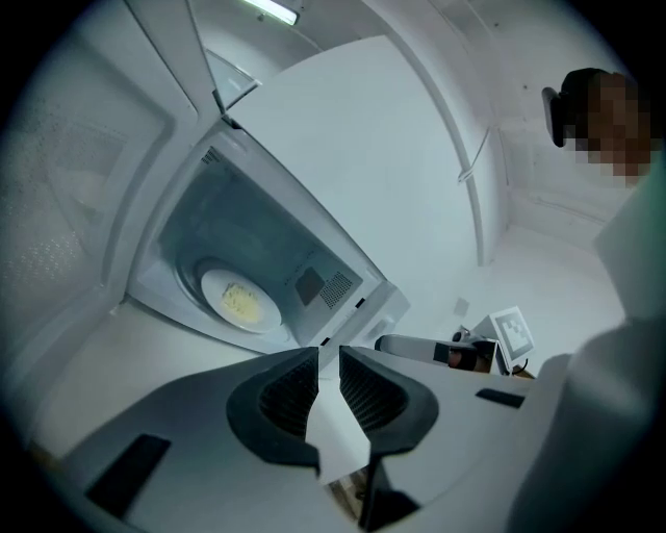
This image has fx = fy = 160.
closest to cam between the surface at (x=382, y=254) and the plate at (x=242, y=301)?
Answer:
The plate at (x=242, y=301).
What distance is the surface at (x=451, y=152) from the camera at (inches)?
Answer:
29.8 inches.
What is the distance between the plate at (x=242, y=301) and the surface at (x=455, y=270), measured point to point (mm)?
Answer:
1655 millimetres.
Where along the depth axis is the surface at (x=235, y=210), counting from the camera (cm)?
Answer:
35.1 centimetres.
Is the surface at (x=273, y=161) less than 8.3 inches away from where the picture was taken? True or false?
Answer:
True.
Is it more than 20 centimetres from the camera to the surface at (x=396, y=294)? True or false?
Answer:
True.
